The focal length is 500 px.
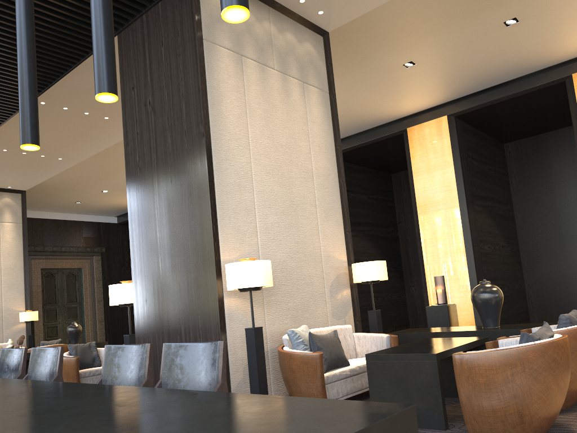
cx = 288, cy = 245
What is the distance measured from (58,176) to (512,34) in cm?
977

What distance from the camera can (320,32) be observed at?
5988 millimetres

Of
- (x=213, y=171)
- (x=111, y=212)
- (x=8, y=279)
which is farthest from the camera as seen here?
(x=111, y=212)

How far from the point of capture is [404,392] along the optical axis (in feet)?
11.8

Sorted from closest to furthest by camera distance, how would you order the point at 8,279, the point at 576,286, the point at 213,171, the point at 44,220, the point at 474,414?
the point at 474,414
the point at 213,171
the point at 576,286
the point at 8,279
the point at 44,220

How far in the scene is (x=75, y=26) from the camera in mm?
5082

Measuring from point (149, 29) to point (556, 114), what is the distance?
8262mm

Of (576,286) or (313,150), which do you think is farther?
(576,286)

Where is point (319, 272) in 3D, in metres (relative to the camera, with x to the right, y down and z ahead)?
(0.32, 0.28, 5.28)

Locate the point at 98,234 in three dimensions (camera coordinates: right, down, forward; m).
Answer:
(-6.22, -0.39, 16.32)

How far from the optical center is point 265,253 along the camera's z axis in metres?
4.69

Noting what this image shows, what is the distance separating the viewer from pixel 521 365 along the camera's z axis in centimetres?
290

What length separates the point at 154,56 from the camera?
190 inches

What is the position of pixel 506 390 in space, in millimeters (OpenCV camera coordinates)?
(1276, 843, 2914)

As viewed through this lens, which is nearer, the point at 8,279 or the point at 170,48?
the point at 170,48

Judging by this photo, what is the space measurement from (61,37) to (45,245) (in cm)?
1109

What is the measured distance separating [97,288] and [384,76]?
11800 millimetres

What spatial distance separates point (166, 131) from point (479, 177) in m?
7.25

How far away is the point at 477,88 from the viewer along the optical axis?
8.83 metres

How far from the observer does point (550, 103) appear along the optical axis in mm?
9157

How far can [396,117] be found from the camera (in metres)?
9.89

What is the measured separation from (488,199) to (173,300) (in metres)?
7.76

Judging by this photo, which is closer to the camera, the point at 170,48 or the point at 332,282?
the point at 170,48
